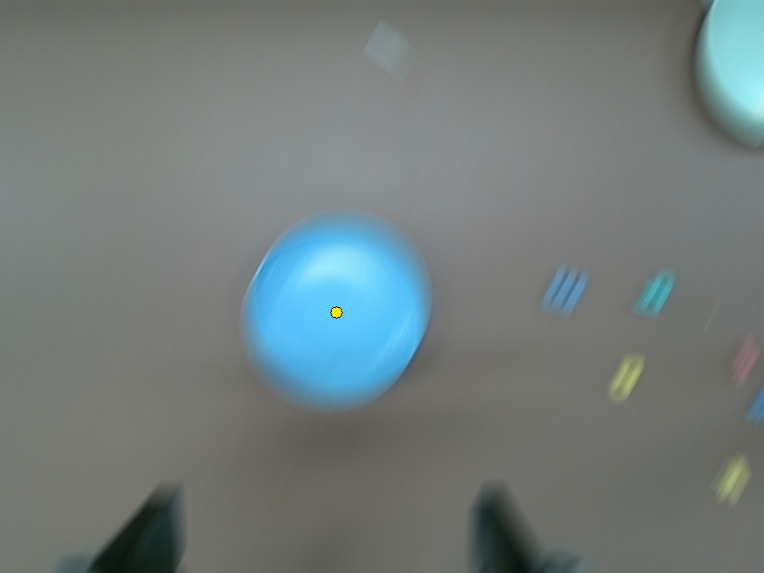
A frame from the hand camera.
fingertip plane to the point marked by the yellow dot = 41.5 cm.
